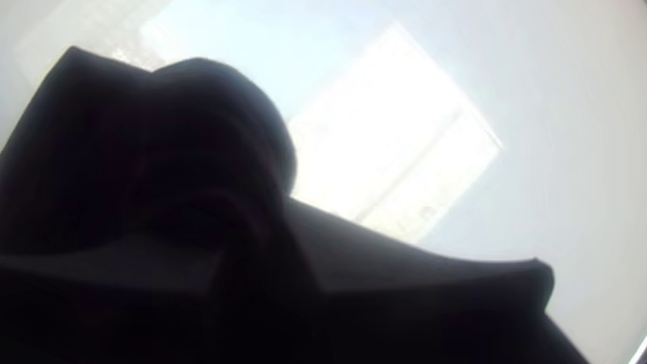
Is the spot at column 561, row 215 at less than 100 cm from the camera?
yep
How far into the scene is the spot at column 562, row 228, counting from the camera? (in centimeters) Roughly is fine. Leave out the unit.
53
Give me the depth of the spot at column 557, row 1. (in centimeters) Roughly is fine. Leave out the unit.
53
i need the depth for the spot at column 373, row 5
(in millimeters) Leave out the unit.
483
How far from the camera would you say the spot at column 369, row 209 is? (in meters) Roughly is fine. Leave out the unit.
0.48
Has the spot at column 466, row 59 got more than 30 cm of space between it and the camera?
yep
